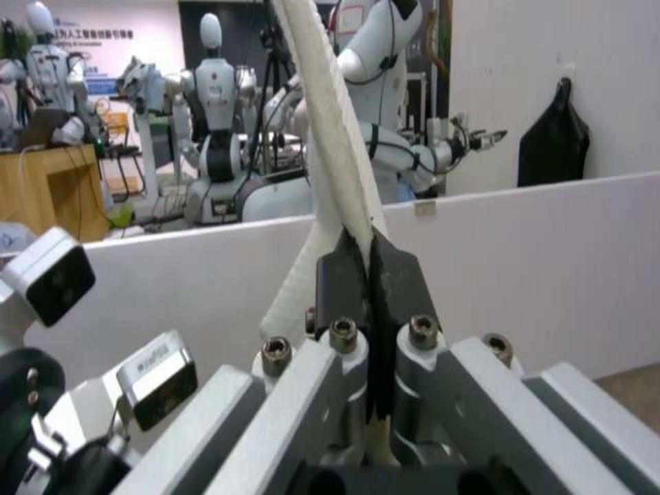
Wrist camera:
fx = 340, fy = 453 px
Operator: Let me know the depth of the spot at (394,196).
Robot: About 111.1 cm.
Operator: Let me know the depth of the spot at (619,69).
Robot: About 108.9 cm.
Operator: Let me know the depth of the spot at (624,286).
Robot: About 81.3 cm.
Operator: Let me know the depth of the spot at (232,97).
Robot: About 250.0 cm.
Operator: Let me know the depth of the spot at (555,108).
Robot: About 125.7 cm.
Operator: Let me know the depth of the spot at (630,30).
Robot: About 105.3 cm.
